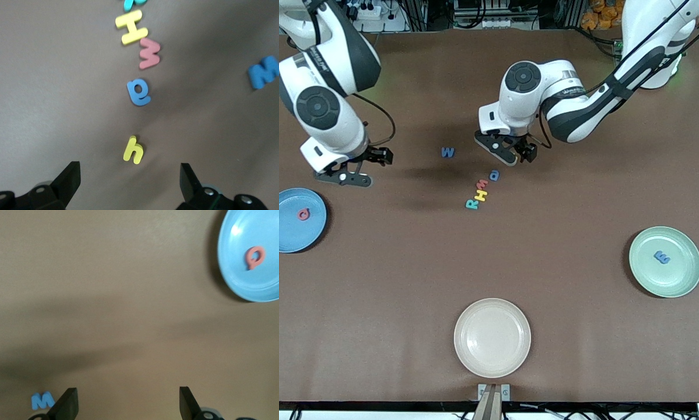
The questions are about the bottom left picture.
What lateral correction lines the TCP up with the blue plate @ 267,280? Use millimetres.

244 right

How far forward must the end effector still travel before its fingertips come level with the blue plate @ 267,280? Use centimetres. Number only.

17.9

